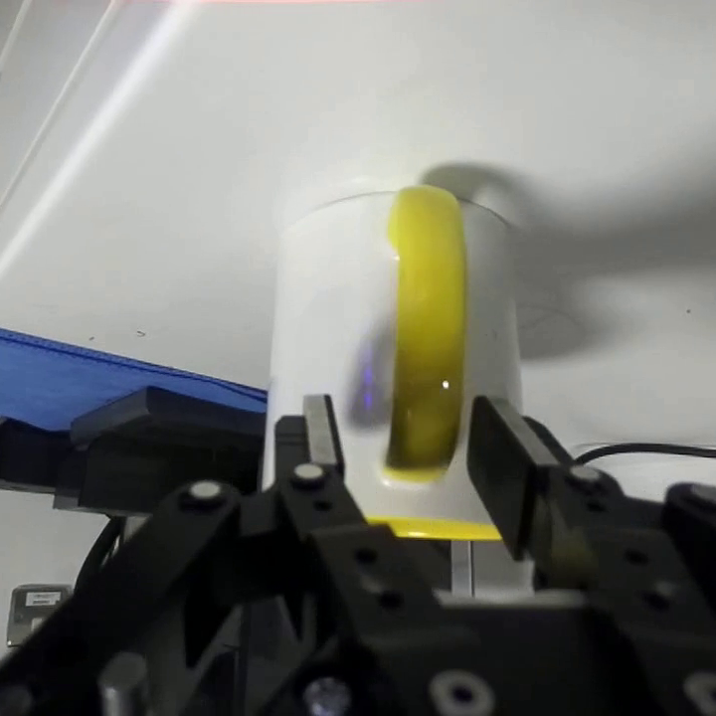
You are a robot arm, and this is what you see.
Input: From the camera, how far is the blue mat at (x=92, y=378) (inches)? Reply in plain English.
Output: The range from the camera to the blue mat at (x=92, y=378) is 17.2 inches.
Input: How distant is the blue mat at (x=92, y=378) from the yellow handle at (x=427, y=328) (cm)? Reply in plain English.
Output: The actual distance between the yellow handle at (x=427, y=328) and the blue mat at (x=92, y=378) is close to 31.4 centimeters.
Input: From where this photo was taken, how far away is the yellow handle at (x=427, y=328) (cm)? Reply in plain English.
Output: In this image, the depth of the yellow handle at (x=427, y=328) is roughly 16.4 centimeters.
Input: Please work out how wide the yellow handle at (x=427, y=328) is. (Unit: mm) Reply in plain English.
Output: The estimated width of the yellow handle at (x=427, y=328) is 17 millimeters.
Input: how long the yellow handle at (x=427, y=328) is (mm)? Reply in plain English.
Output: Taking its longest dimension, the yellow handle at (x=427, y=328) measures about 76 millimeters.
